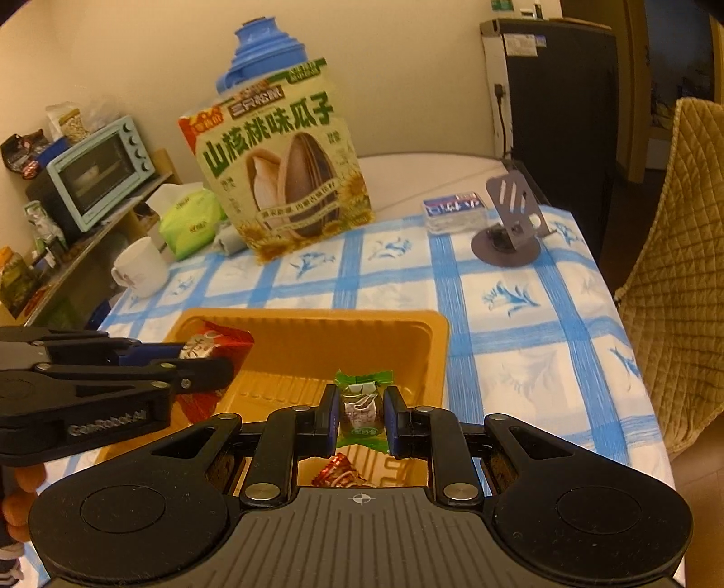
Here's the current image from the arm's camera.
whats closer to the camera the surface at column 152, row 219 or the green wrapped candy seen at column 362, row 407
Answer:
green wrapped candy seen at column 362, row 407
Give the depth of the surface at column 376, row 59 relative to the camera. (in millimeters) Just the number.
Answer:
815
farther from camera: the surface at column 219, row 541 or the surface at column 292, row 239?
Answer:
surface at column 292, row 239
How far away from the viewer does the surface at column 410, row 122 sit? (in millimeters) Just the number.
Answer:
954
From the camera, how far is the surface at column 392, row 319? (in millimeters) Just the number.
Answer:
254
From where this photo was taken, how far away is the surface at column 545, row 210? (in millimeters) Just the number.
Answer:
419
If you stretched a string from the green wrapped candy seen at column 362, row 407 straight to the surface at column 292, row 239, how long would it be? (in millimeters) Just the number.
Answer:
385
